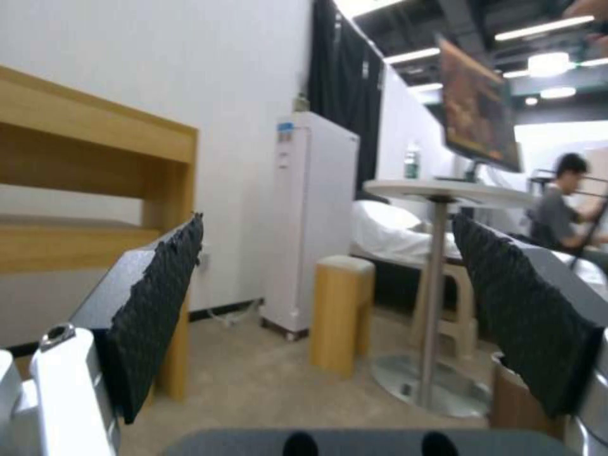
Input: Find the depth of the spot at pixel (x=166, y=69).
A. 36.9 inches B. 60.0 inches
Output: B
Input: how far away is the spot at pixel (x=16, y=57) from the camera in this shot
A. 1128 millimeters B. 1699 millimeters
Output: A
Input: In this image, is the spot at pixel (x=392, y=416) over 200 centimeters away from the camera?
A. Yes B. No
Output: B
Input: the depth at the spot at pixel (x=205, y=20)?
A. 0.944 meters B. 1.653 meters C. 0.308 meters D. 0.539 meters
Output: B
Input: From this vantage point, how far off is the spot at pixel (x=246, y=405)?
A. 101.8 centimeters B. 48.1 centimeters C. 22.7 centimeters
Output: A
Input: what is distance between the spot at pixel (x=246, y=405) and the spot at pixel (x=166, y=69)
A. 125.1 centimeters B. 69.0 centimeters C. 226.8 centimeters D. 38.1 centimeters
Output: A
